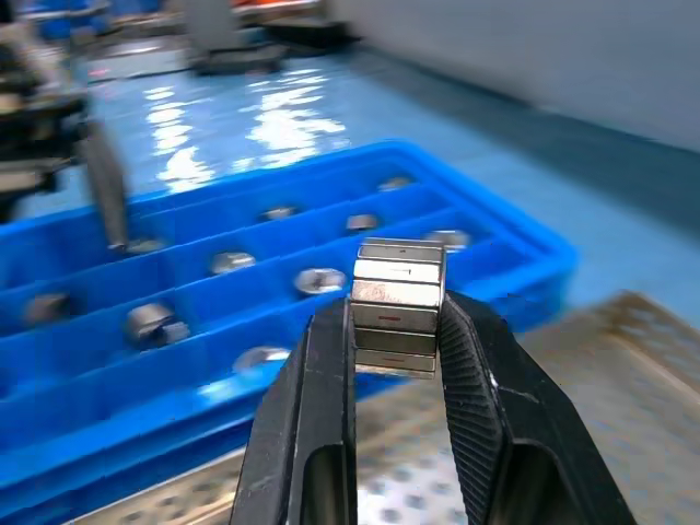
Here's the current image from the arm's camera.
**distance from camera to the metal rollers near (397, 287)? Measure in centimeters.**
around 9.6 cm

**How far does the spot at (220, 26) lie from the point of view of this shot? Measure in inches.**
around 34.4 in

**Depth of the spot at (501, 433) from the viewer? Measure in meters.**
around 0.061 m

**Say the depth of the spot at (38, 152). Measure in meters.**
around 0.195 m

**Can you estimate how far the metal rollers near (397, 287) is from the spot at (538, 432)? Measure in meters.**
around 0.043 m

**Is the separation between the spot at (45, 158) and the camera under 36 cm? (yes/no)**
yes

